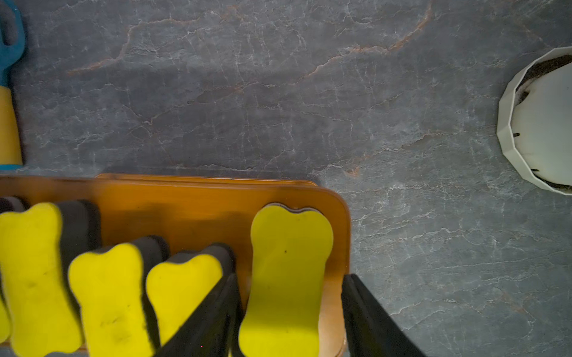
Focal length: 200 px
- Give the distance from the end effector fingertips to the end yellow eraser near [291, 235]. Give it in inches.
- 1 inch
